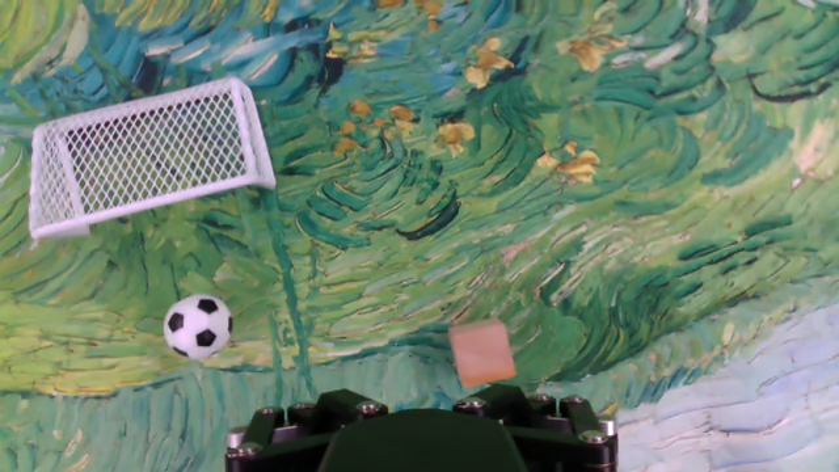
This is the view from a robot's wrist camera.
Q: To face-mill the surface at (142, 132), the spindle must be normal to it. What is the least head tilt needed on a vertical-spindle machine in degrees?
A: 1
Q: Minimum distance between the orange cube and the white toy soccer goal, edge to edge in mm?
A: 129
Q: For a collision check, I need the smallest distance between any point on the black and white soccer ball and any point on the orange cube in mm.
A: 121
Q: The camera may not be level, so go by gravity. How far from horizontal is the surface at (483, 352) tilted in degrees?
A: 6
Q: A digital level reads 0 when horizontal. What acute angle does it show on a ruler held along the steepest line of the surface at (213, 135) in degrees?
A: 24
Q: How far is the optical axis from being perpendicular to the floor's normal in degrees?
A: 87
